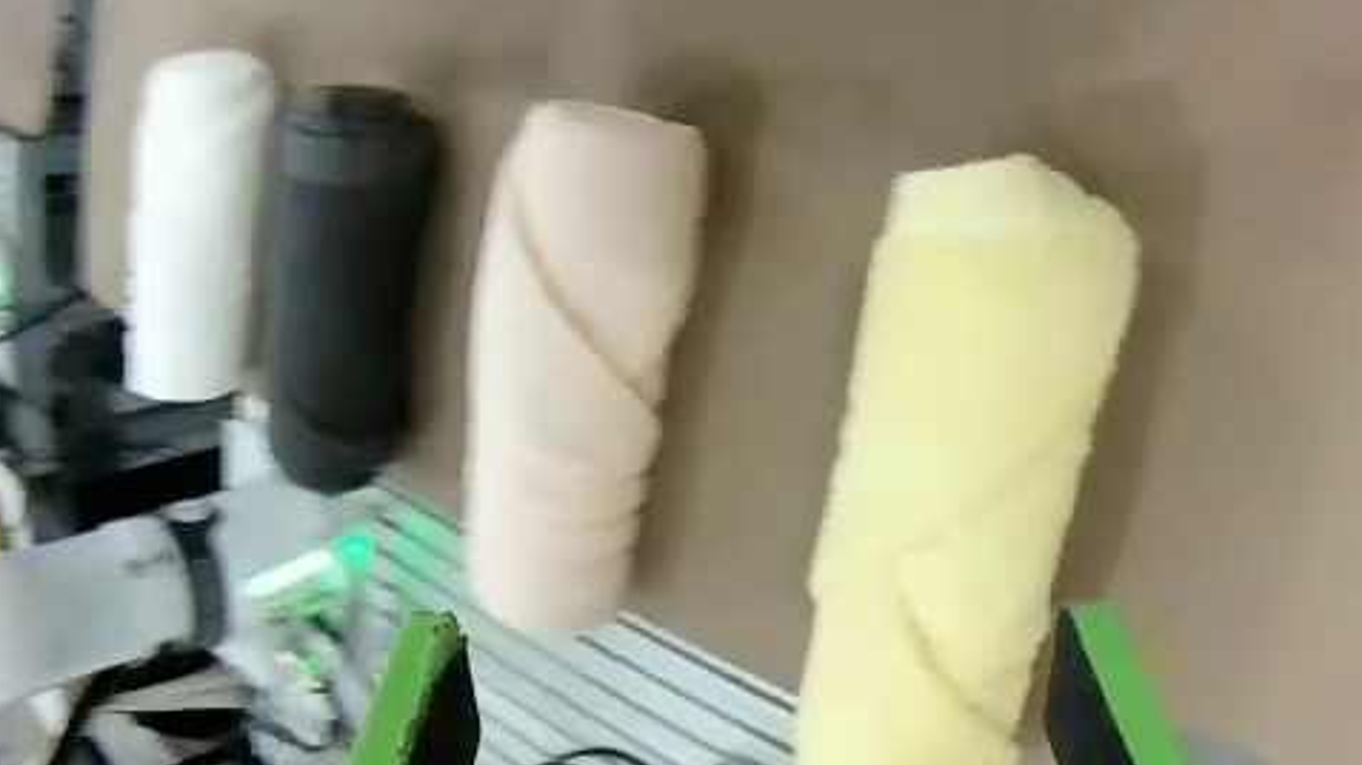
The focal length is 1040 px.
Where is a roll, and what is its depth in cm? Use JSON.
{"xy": [1000, 281], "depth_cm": 27.2}
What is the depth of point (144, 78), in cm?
69.8
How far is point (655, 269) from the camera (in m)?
0.376
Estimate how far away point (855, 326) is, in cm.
38.1
